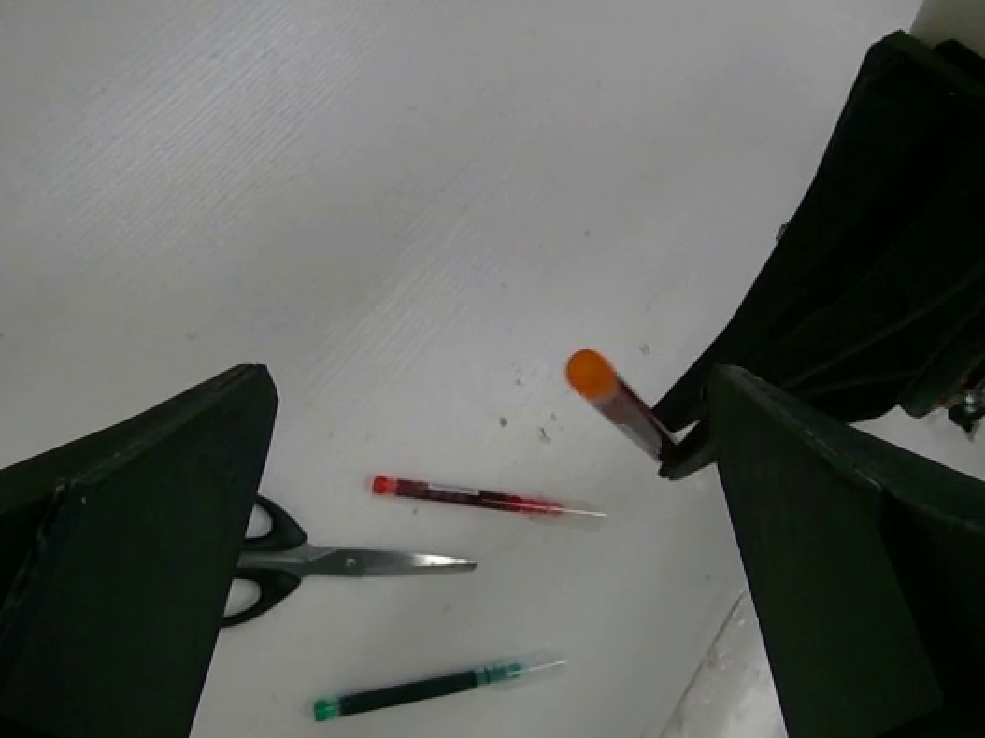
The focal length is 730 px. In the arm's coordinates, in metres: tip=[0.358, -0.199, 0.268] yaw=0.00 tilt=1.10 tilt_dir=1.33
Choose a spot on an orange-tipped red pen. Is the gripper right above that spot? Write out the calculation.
Orange-tipped red pen: at (593, 378)
Where the gripper would land: (302, 403)
Gap right in the image ≈ 0.021 m
Gap up in the image ≈ 0.001 m
Image right, in the arm's axes = (cos(yaw), sin(yaw)) = (cos(0.00), sin(0.00)) = (1.000, 0.000)
Image up, in the arm's axes = (-sin(yaw), cos(yaw)) = (0.000, 1.000)
Move = gap right × image right + gap up × image up = 0.021 × (1.000, 0.000) + 0.001 × (0.000, 1.000) = (0.021, 0.001) m
Goal = tip + move = (0.358, -0.199) + (0.021, 0.001) = (0.379, -0.198) m
Length of the move = √(0.021² + 0.001²) = 0.021 m
Lined up (within 0.02 m)? 0.021 ≥ 0.02, so no
